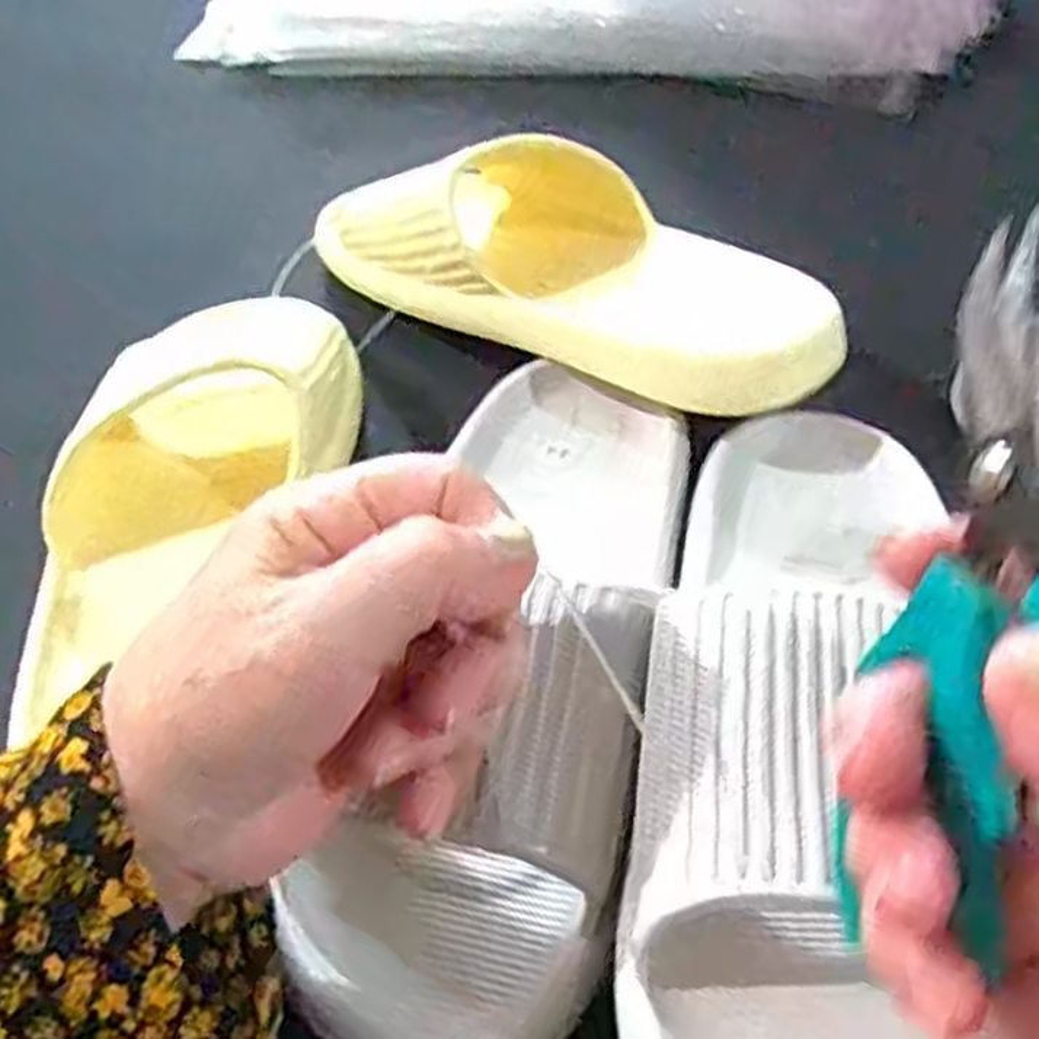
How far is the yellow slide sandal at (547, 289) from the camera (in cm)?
45.3
